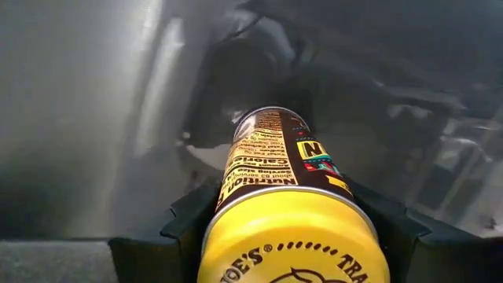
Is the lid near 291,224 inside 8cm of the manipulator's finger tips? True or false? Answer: True
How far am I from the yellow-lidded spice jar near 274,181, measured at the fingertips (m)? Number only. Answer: 0.04
